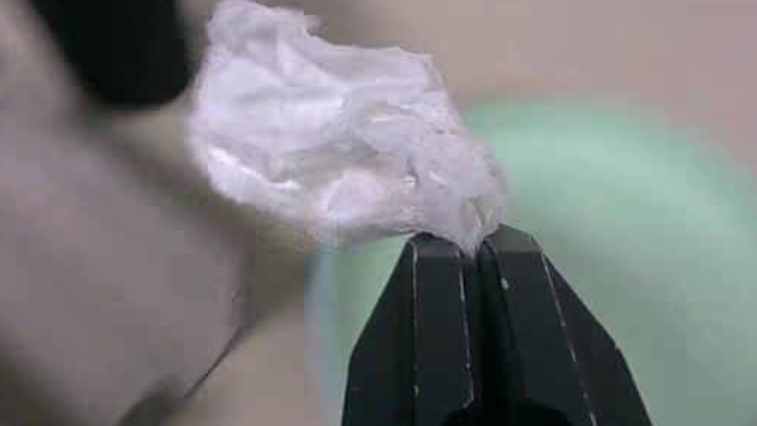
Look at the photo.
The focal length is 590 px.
**How much jaw opening does the crumpled white tissue require?**
roughly 3.8cm

**What's the biggest dimension of the crumpled white tissue?**
6.3cm, roughly.

